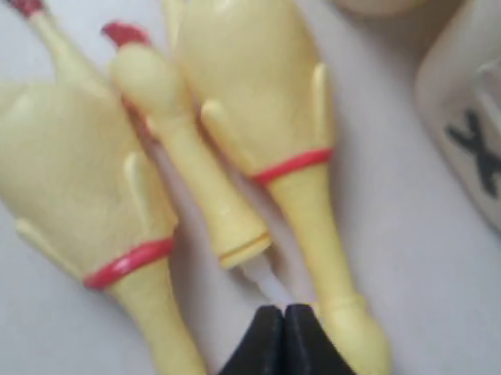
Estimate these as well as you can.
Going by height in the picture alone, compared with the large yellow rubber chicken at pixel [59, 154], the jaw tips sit lower.
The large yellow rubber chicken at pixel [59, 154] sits 17.2 cm from the gripper's fingertips.
